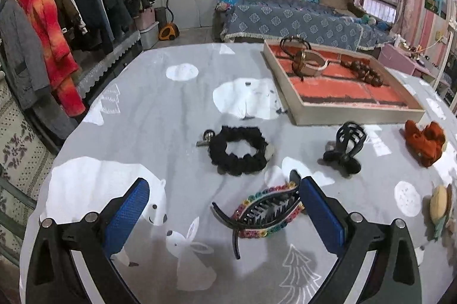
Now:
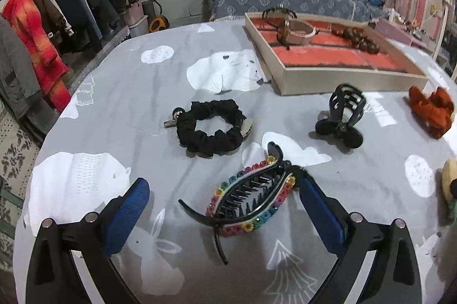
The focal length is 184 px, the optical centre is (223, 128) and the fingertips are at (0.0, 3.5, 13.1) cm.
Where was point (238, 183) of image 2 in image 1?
[263, 199]
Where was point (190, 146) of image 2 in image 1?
[223, 166]
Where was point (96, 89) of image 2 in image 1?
[121, 99]
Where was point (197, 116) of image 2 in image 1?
[227, 139]
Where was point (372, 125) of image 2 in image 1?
[370, 154]
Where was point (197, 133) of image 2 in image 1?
[231, 156]
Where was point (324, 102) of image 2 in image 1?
[331, 134]
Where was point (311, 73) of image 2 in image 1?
[324, 109]
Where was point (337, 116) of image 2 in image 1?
[341, 148]
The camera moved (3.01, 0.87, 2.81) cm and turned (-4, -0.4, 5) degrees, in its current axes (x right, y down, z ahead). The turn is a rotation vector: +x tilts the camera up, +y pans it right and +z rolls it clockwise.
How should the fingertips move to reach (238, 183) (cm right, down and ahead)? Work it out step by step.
Match in image 1: (263, 199)
Lens distortion: too large to triangulate
Depth by eye ≈ 11.4 cm
Right of the camera ≈ 1.0 cm
Down from the camera ≈ 3.6 cm
From the fingertips = (right, down, depth) − fingertips = (1.0, 3.6, 11.4) − (0.0, 3.5, 13.1) = (1.0, 0.1, -1.7) cm
If I closed now, would that point be between the fingertips? yes
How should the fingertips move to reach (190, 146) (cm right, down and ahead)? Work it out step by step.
Match in image 1: (223, 166)
Lens distortion: small
Without the rotation = (223, 166) rotated by (4, 0.4, -5) degrees = (227, 153)
Disparity in x = 227 − 190 = 37 px
Pixels from centre = 227 − 223 = 4 px
Depth = (focal length × move right − pixels from centre × move ahead) ÷ disparity = (184 × 3.01 − 4 × 2.81) ÷ 37 = (553.84 − 11.24) ÷ 37 = 542.6 ÷ 37 = 14.7 cm
Right of the camera = (x − centre x) × depth ÷ focal length = (190 − 223) × 14.7 ÷ 184 = -2.6 cm
Down from the camera = (y − centre y) × depth ÷ focal length = (146 − 128) × 14.7 ÷ 184 = 1.4 cm
From the fingertips = (right, down, depth) − fingertips = (-2.6, 1.4, 14.7) − (0.0, 3.5, 13.1) = (-2.6, -2.1, 1.6) cm
If I closed now, would that point be between the fingertips? no
